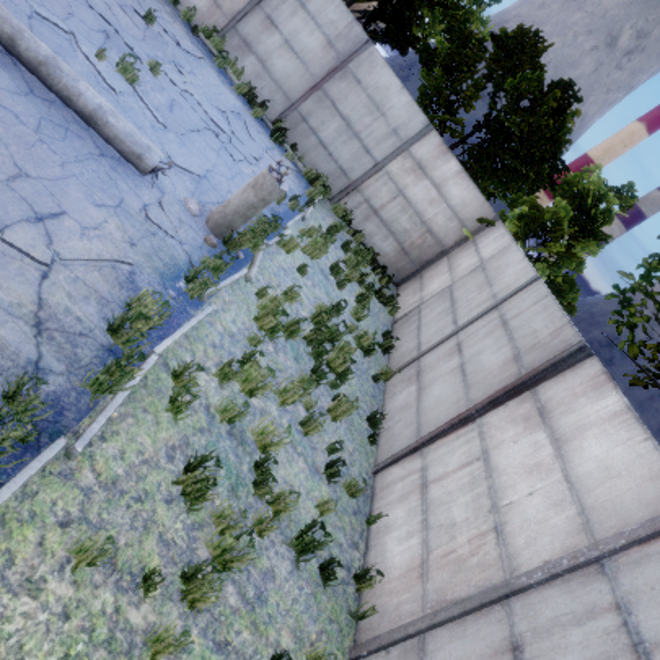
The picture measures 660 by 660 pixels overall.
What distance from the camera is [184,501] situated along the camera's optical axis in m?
5.17

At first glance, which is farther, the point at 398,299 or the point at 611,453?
the point at 398,299

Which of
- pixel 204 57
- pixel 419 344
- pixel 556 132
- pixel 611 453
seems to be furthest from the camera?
pixel 556 132

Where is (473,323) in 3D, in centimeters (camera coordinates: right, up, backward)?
(280, 19, -1028)

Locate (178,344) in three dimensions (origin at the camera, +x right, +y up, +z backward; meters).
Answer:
(-1.80, -0.14, -6.26)

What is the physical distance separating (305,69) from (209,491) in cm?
1265

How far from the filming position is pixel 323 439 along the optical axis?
25.9 ft

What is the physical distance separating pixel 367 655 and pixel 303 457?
2254mm

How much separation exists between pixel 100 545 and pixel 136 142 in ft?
17.7

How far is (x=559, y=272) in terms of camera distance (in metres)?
15.0

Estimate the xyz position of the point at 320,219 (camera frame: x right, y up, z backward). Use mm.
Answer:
(-265, 3044, -13786)

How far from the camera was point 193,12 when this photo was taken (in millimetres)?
13915

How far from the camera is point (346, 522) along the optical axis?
23.8 ft

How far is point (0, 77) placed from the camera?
6.02m

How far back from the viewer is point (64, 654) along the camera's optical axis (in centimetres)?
373

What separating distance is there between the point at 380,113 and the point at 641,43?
7586 centimetres

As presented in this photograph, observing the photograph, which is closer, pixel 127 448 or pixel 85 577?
pixel 85 577

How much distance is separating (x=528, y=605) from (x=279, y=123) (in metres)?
13.0

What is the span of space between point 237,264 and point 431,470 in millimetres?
4300

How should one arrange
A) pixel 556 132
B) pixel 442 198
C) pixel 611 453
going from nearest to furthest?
pixel 611 453, pixel 442 198, pixel 556 132

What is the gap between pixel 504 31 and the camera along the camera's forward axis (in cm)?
1657

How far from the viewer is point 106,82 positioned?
26.1 feet

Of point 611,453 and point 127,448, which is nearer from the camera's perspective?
point 127,448
